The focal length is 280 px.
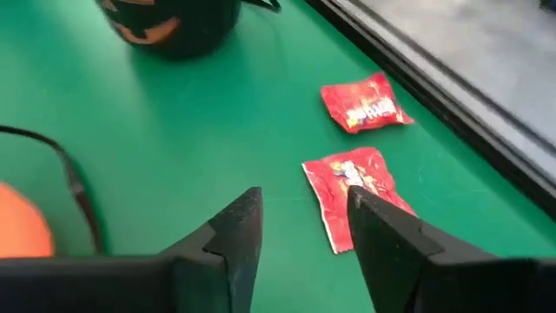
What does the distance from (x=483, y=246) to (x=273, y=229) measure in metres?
0.173

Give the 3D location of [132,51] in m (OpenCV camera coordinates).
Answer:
(-0.171, -0.124, 0.331)

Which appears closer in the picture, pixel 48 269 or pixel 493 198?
pixel 48 269

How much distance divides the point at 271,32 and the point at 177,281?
1.207 ft

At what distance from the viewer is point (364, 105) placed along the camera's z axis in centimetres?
28.2

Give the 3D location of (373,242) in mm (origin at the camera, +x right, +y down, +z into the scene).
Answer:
(28, 25, 84)

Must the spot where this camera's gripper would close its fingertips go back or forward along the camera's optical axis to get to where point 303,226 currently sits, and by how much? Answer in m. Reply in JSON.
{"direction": "forward", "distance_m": 0.123}

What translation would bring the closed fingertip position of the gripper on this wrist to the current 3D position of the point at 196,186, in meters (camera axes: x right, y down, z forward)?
(-0.080, 0.007, 0.136)

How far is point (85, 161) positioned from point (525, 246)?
0.385 metres

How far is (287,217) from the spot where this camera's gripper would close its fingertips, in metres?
0.130

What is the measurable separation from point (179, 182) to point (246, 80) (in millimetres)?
136

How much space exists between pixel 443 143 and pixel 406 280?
258 millimetres

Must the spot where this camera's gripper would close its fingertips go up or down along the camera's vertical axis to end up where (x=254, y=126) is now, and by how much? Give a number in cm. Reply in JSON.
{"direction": "up", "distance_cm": 4.8}

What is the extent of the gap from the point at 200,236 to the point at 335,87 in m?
0.256

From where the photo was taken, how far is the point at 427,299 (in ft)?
0.193

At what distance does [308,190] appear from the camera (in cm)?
24.8

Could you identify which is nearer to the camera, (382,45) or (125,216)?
(125,216)

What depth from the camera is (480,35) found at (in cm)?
180.8

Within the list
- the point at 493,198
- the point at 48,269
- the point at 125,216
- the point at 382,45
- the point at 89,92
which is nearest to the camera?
the point at 48,269

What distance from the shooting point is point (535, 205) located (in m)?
0.250

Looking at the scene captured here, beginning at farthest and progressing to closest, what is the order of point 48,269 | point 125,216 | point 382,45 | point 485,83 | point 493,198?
point 485,83 > point 382,45 > point 493,198 > point 125,216 > point 48,269

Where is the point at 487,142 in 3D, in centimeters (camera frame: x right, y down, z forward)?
(20.2, -1.4, 26.8)

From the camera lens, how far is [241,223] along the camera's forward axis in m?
0.074

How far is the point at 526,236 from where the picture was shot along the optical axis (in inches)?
9.27

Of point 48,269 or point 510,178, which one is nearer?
point 48,269

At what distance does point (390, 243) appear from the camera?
73 mm

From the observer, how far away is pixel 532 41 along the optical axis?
70.64 inches
